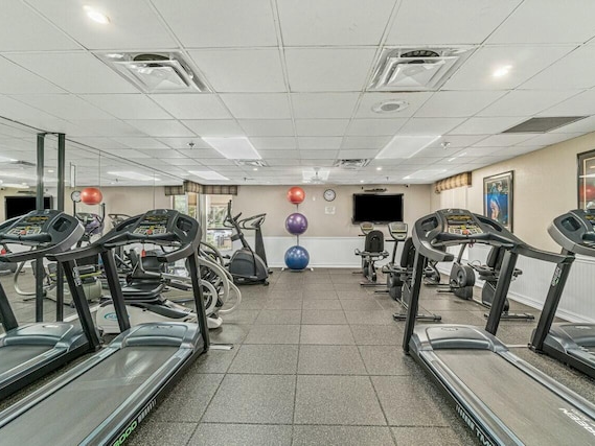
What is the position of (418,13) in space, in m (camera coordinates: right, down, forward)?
(0.68, -1.18, 1.57)

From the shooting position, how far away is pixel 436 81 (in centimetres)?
233

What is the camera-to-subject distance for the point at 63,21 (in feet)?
5.59

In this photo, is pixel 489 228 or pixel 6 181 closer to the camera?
pixel 489 228

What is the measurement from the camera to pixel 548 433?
5.08 feet

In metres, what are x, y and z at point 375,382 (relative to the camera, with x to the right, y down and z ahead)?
(0.66, 1.33, 2.34)

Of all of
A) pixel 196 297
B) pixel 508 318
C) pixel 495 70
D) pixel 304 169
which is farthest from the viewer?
pixel 304 169

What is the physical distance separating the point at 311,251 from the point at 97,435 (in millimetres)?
6809

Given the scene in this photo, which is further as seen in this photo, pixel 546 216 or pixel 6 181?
pixel 6 181

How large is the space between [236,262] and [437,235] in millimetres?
4460

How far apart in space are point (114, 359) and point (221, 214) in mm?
6858

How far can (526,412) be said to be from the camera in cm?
172

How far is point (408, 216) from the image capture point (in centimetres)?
847

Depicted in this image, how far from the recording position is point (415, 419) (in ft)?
6.25

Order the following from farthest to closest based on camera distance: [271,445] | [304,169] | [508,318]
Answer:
[304,169] > [508,318] > [271,445]

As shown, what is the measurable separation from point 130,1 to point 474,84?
2514 millimetres

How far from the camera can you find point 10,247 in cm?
661

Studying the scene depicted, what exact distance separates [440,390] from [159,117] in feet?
12.2

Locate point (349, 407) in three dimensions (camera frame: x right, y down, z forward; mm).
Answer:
(381, 1336, 2036)

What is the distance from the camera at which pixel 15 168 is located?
534 cm

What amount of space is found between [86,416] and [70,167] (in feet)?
15.5

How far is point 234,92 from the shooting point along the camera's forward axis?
2.57 m

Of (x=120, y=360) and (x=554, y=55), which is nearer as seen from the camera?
(x=554, y=55)
